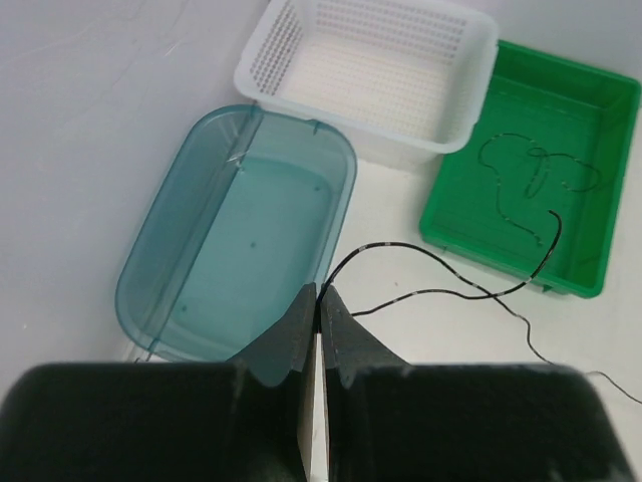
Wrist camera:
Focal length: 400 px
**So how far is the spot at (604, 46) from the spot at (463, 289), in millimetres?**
About 432mm.

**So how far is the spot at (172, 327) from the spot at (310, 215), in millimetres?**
About 261mm.

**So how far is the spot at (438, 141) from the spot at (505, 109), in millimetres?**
About 148mm.

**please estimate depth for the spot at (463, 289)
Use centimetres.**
About 56.1cm.

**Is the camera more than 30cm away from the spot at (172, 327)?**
Yep.

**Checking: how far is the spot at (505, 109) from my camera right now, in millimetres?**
About 654mm.

